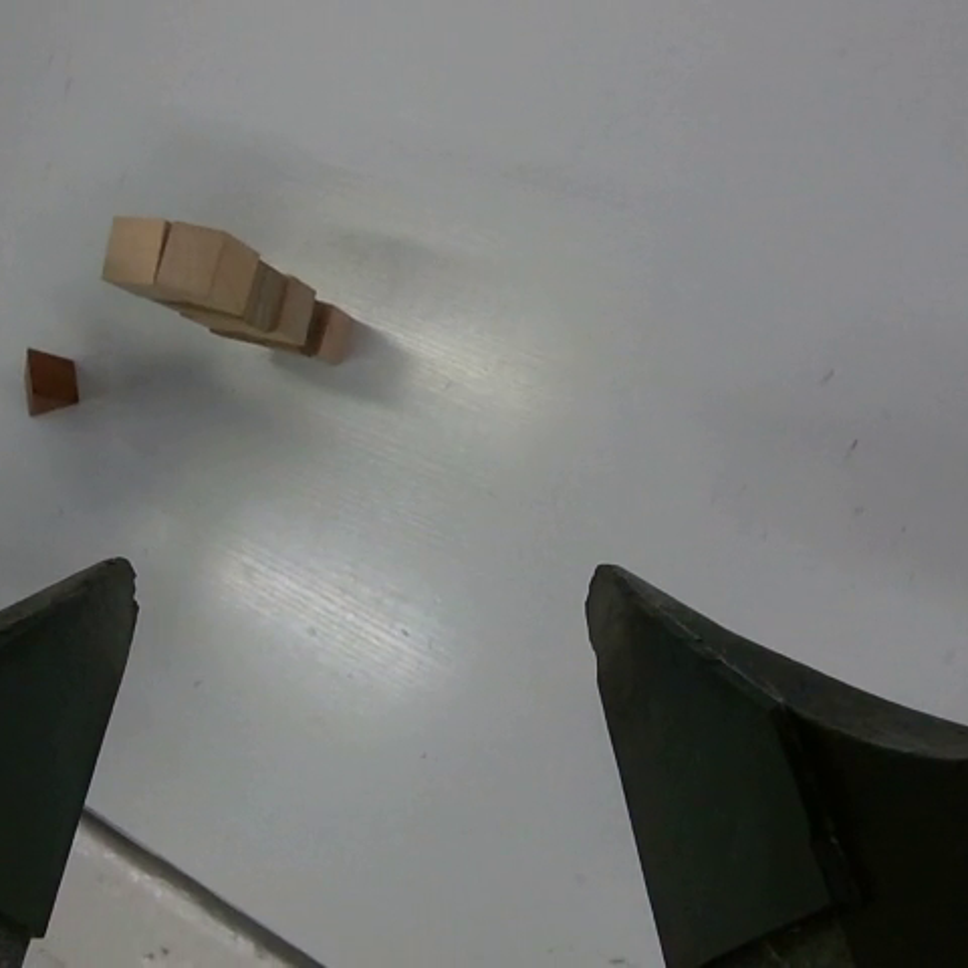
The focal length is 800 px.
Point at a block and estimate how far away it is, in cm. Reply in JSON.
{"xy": [51, 374], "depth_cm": 50.2}
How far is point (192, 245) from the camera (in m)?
0.34
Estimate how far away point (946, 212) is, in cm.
36.1
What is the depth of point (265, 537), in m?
0.47
